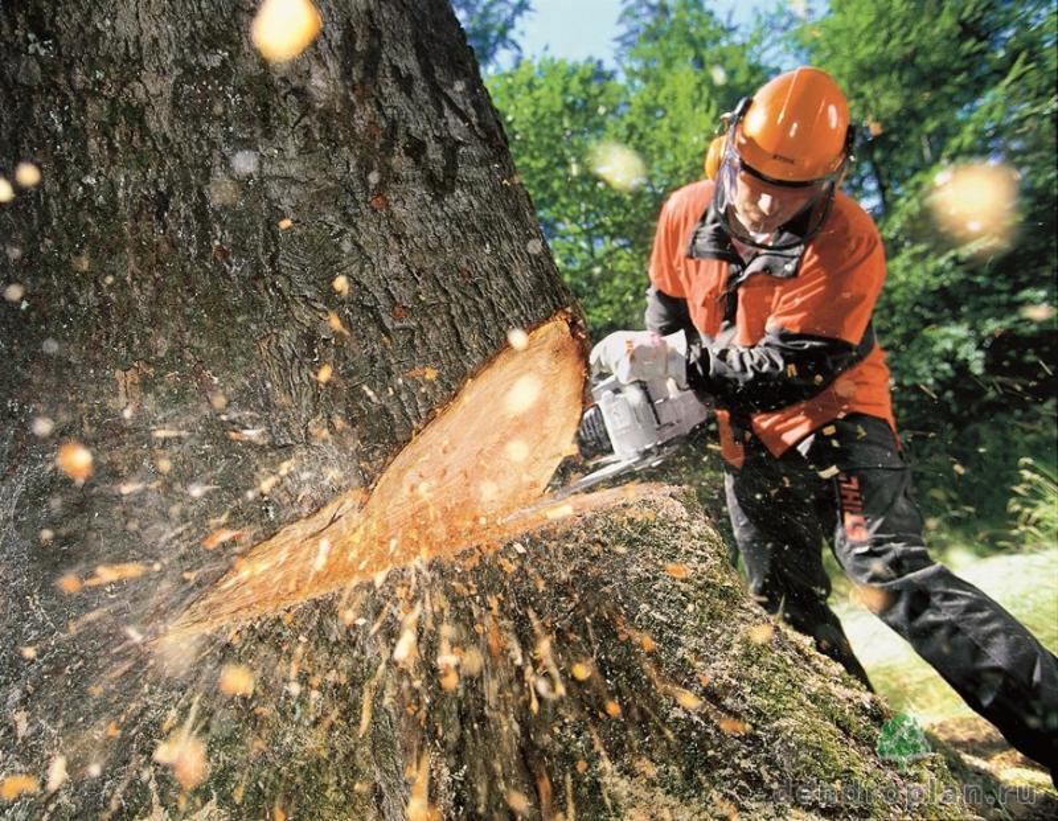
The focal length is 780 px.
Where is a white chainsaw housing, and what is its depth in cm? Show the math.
Position in the image: (646, 414)
Endpoints: (603, 415), (705, 414)
Span in pixels = sqrt((705 - 603)**2 + (415 - 414)**2) = 102 px
True span ~ 20.3 cm
Depth = focal length * true span / span in pixels = 780 * 20.3 / 102 = 155.2 cm
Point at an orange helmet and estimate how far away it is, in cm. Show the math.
Position in the image: (782, 157)
Endpoints: (742, 241), (823, 72)
Span in pixels = sqrt((823 - 742)**2 + (241 - 72)**2) = 187 px
True span ~ 32.8 cm
Depth = focal length * true span / span in pixels = 780 * 32.8 / 187 = 136.8 cm
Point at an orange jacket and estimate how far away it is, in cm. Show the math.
Position in the image: (774, 320)
Endpoints: (663, 206), (893, 429)
Span in pixels = sqrt((893 - 663)**2 + (429 - 206)**2) = 320 px
True span ~ 57.7 cm
Depth = focal length * true span / span in pixels = 780 * 57.7 / 320 = 140.6 cm
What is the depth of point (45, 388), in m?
0.91
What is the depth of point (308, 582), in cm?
95.4
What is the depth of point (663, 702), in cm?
93.3
